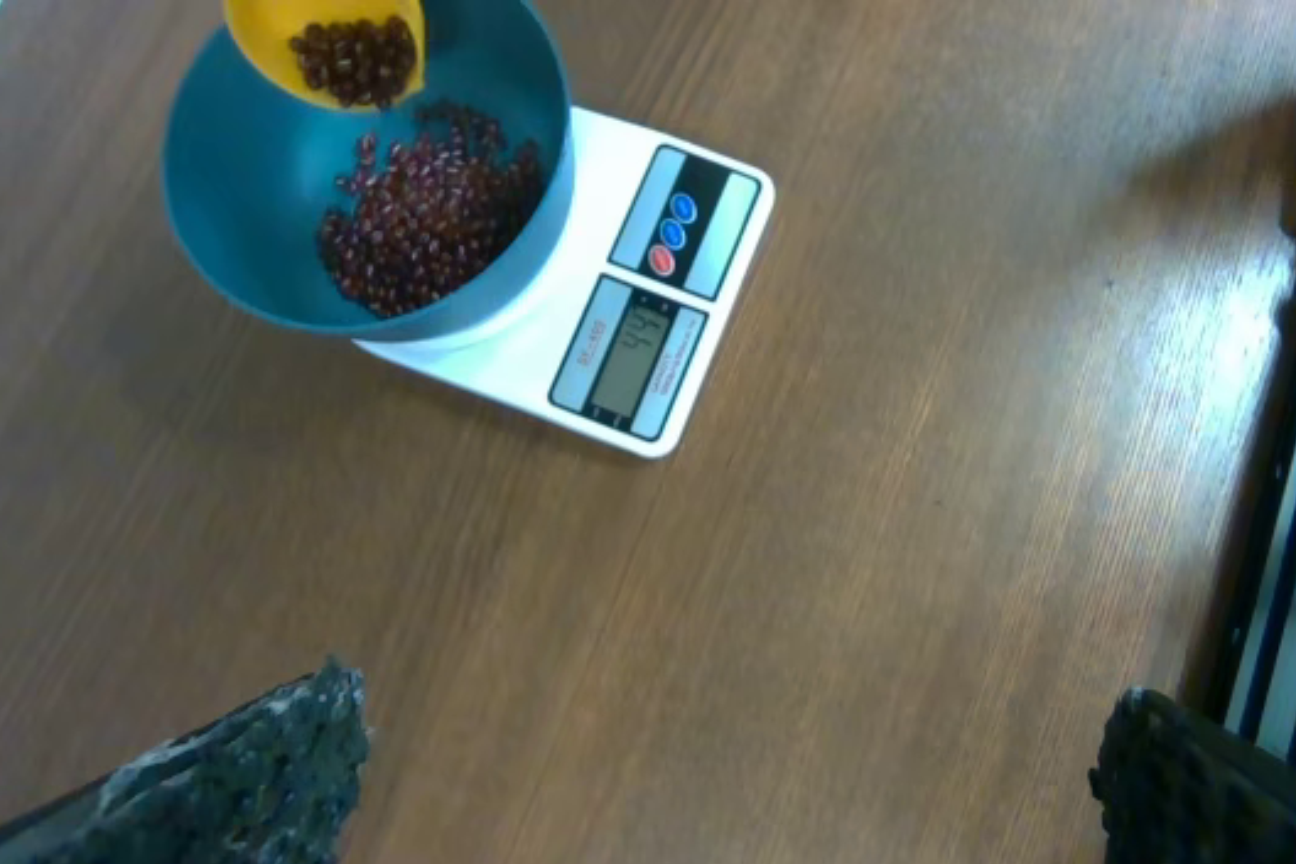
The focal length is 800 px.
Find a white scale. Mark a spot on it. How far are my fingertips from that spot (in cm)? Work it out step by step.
Where the fingertips would meet: pixel (737, 725), depth ≈ 9.5 cm
White scale: pixel (592, 354), depth ≈ 37.4 cm
Forward = object depth - fingertip depth = 37.4 - 9.5 = 27.9 cm
Right of the fingertips ≈ -7.1 cm
Down from the fingertips ≈ -7.5 cm
Total distance = √(forward² + right² + down²) = √(27.9² + (-7.1)² + (-7.5)²) = 29.8 cm
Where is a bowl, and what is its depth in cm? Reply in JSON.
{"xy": [261, 148], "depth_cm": 35.6}
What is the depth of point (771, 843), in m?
0.343
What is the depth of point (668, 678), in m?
0.361
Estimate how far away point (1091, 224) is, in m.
0.394
